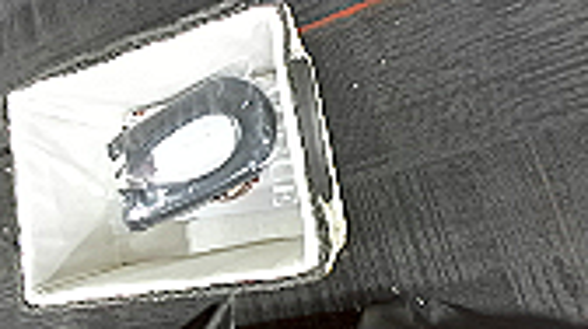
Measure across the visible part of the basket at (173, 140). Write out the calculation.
Real size ≈ 27.7 cm
Edge pixels: (165, 30), (186, 292)
Size in pixels = √((186 - 165)² + (292 - 30)²) = 263 px
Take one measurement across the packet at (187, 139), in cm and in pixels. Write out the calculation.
Real size ≈ 14.4 cm
Edge pixels: (172, 103), (212, 196)
Size in pixels = √((212 - 172)² + (196 - 103)²) = 101 px
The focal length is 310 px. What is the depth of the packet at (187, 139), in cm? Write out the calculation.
Depth = focal length × real size / size in pixels = 310 × 14.4 / 101 = 44.2 cm
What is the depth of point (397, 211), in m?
0.417
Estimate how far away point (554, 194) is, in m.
0.367
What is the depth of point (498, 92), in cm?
39.2
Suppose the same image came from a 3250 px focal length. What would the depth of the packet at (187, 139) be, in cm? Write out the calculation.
Depth = focal length × real size / size in pixels = 3250 × 14.4 / 101 = 463.4 cm
